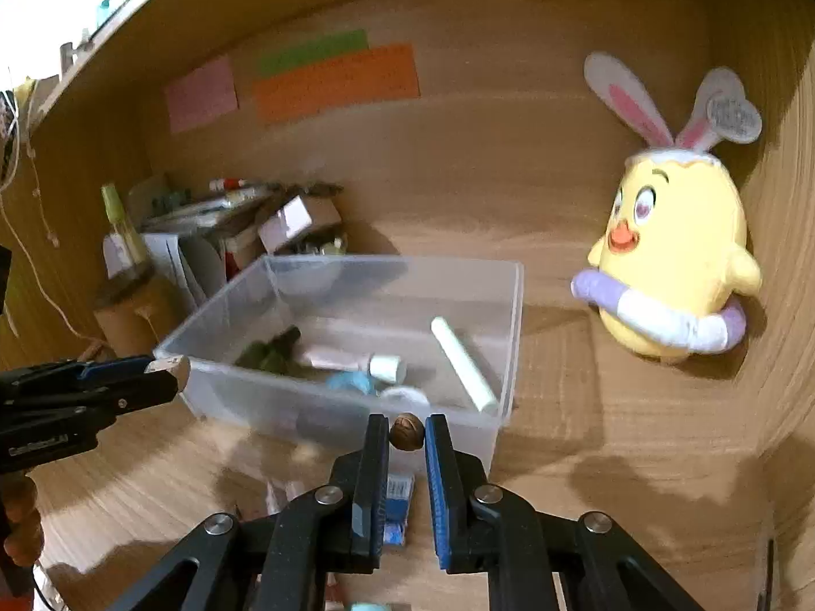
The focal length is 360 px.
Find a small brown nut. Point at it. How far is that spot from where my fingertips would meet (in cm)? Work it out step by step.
Where the fingertips would meet: pixel (405, 438), depth: about 12.9 cm
Small brown nut: pixel (406, 433), depth: about 11.9 cm
Forward = object depth - fingertip depth = 11.9 - 12.9 = -1.0 cm
Right of the fingertips: about 0.0 cm
Down from the fingertips: about -0.4 cm
Straight-line distance = sqrt(forward^2 + right^2 + down^2) = sqrt((-1.0)^2 + 0.0^2 + (-0.4)^2) = 1.1 cm
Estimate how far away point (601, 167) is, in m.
0.29
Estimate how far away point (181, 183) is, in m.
0.45
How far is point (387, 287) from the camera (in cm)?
32.0
